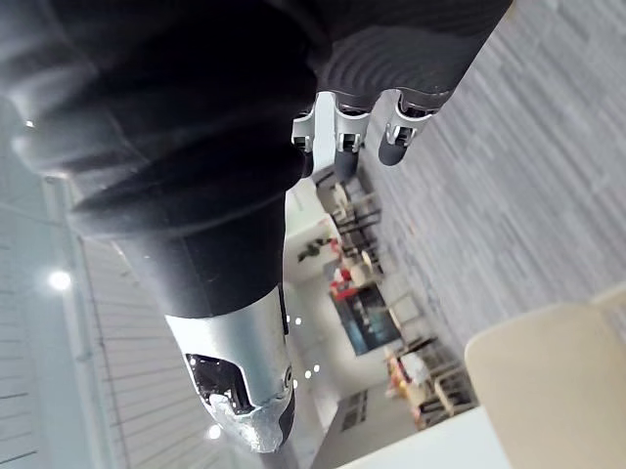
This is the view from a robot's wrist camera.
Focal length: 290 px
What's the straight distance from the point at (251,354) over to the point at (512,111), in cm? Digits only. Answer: 138.2
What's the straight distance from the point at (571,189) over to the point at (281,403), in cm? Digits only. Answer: 131.8
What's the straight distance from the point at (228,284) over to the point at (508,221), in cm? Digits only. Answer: 168.7
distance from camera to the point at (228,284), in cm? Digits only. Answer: 5.8
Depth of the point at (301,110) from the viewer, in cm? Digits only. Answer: 5.7
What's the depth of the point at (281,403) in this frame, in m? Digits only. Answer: 0.074
